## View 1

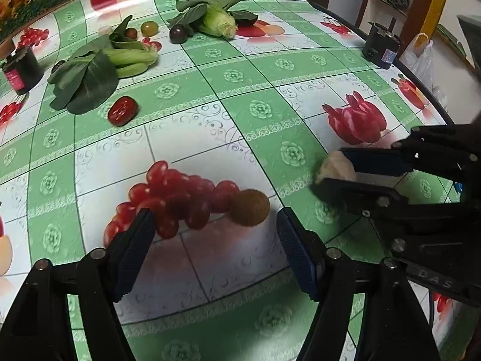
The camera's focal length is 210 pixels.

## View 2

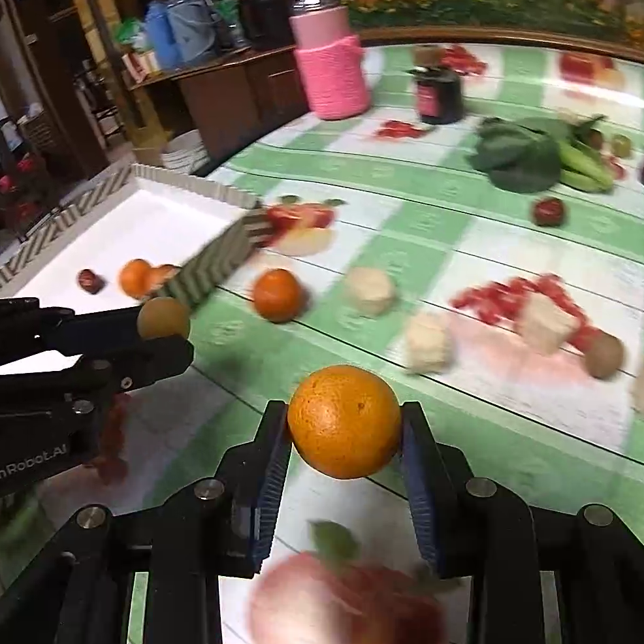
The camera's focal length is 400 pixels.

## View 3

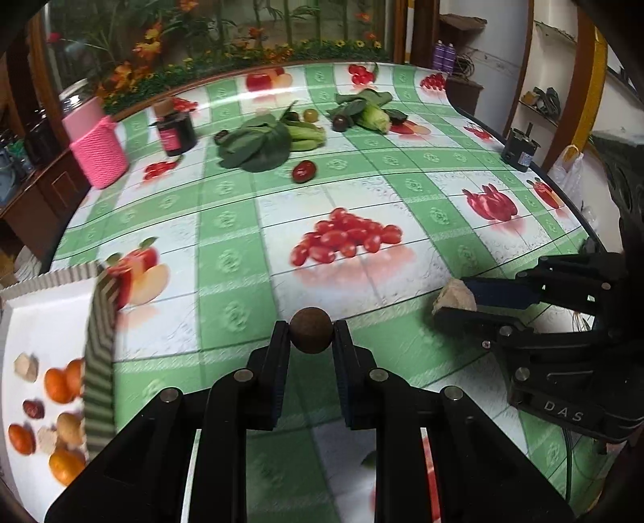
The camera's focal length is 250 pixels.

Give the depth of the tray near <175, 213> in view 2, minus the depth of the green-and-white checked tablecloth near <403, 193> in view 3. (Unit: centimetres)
12.6 cm
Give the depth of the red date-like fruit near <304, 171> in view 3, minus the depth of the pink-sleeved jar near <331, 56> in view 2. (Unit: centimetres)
-17.3 cm
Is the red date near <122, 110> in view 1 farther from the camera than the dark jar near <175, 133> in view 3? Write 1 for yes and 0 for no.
0
